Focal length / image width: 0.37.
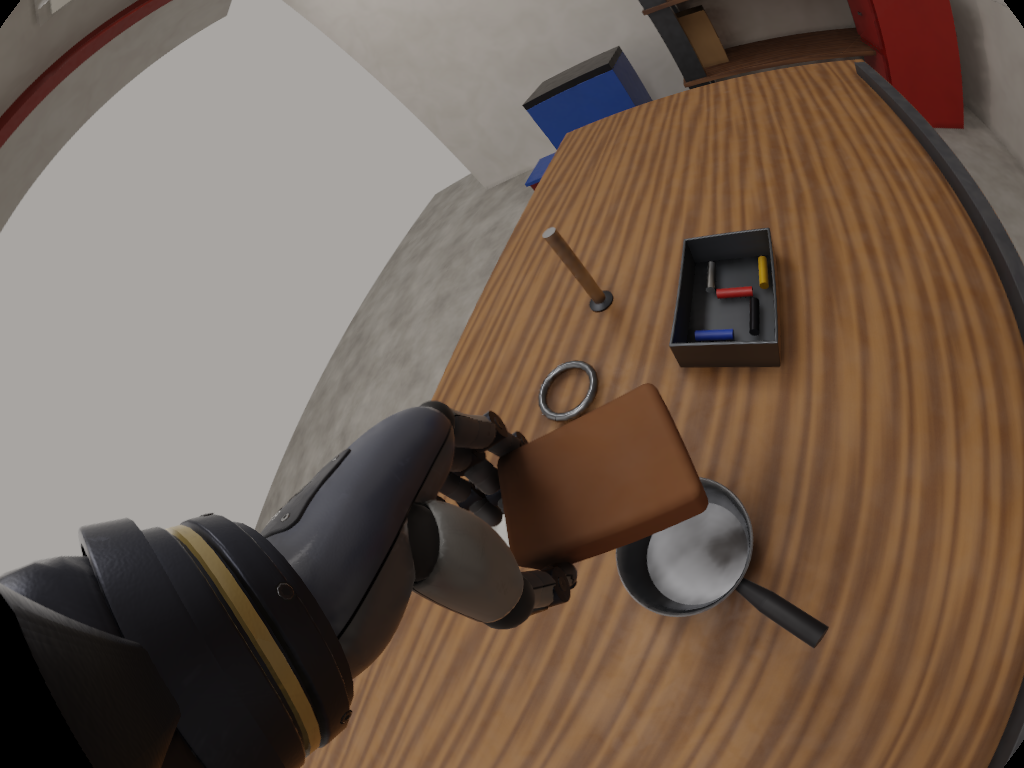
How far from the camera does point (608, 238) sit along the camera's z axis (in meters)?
0.798

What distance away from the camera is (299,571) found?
0.062m

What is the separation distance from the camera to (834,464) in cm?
32.2

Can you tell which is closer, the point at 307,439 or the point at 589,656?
the point at 589,656

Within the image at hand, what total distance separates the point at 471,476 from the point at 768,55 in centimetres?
287.4

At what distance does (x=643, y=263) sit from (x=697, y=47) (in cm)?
231.6

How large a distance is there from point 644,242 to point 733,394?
0.407 m

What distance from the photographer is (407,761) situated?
415 mm

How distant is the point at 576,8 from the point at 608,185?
2469mm

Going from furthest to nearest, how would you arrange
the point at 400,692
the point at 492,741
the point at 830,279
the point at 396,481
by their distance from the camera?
1. the point at 400,692
2. the point at 830,279
3. the point at 492,741
4. the point at 396,481

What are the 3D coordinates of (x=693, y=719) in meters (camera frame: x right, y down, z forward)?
(0.206, 0.382, 0.270)

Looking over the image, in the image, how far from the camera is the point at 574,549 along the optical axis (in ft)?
0.484

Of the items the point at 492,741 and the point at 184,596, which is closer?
the point at 184,596

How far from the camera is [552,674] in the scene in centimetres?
40.3

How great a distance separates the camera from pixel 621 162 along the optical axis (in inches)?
37.17

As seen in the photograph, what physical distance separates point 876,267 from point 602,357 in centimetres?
50.6

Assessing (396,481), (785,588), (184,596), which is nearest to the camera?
(184,596)

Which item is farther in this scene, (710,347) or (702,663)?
(710,347)

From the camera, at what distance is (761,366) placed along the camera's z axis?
44.1 cm

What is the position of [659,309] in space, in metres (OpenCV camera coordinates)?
(0.256, -0.129, 0.610)

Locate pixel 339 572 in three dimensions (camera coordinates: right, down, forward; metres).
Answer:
(-0.035, 0.039, 0.065)

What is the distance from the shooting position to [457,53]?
2.440 meters

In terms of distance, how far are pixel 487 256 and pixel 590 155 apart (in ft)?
6.570
